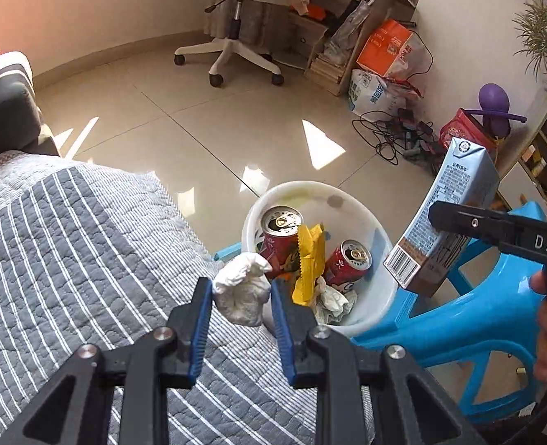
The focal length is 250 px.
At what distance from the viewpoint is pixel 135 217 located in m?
0.257

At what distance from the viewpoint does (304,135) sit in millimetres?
925

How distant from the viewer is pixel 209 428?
0.165 m

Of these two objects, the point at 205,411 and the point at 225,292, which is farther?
the point at 205,411

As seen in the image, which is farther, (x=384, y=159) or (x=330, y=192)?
(x=384, y=159)

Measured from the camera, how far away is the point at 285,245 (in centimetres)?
27.5

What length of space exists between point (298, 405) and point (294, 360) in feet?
0.605

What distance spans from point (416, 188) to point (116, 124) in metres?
1.210

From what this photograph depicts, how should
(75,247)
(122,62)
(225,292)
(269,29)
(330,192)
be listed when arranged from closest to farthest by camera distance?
(225,292) < (75,247) < (330,192) < (122,62) < (269,29)

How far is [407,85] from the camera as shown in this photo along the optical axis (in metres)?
0.990

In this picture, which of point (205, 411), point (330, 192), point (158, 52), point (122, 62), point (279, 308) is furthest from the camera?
point (158, 52)

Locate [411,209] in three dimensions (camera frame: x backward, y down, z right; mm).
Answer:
(-864, -48, 533)

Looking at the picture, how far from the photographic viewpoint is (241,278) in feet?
0.392

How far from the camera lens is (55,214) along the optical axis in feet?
0.731

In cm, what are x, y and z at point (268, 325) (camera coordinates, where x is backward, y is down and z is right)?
(-25.1, 10.8, -0.4)

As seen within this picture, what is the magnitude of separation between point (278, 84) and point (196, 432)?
1.301 metres

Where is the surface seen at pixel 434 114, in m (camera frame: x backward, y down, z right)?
(-1.075, -0.567, 0.889)

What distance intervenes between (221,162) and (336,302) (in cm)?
56.6

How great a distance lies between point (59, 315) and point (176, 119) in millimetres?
788

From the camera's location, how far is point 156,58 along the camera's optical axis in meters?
1.071

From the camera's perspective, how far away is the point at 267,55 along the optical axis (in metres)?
1.282

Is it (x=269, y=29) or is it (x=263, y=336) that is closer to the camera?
(x=263, y=336)

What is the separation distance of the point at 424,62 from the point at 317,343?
146.2cm
